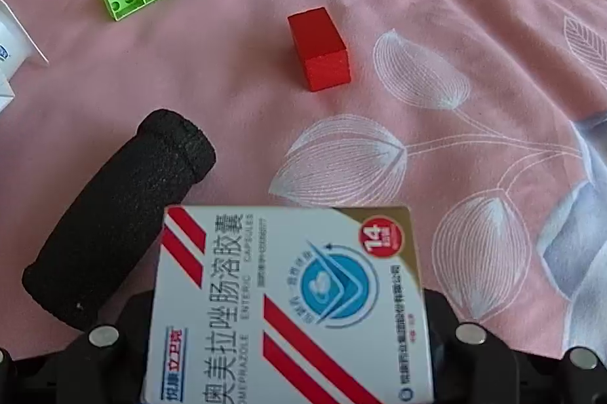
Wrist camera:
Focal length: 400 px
(1) When the red block @ (x=320, y=48) is the comparison point, does the white medicine box @ (x=290, y=309) sit farther from the camera or closer to it?
Solution: Closer.
(2) Quick check: is the red block @ (x=320, y=48) too wide for fingers that open to 4.3 centimetres?
Solution: No.
(3) is the red block @ (x=320, y=48) down or up from the black foam roller in the photo? one word answer
Solution: Up.
(4) Which direction must the black foam roller be moved, horizontally, to be centred in the photograph?
Solution: Right.
(5) If you use the black foam roller as a reference, is the white medicine box @ (x=290, y=309) on the left or the right in the photo?
Solution: Right.
(6) In the wrist camera image, does the black foam roller need to be moved right or left to be at the red block @ (x=320, y=48)?
Solution: Right.
(7) Up or down in the image: which way must the red block @ (x=320, y=48) move to reach the white medicine box @ (x=290, y=309)?
Solution: Down.
(8) Camera-relative depth: does the black foam roller move closer or farther to get to the white medicine box @ (x=290, y=309)?
Solution: Closer.
